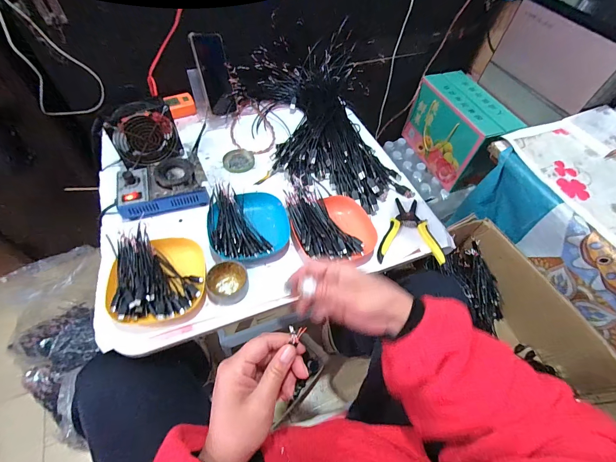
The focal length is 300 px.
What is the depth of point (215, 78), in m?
0.674
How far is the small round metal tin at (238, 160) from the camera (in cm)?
65.5
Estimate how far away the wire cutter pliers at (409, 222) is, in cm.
56.7
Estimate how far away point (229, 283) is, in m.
0.461
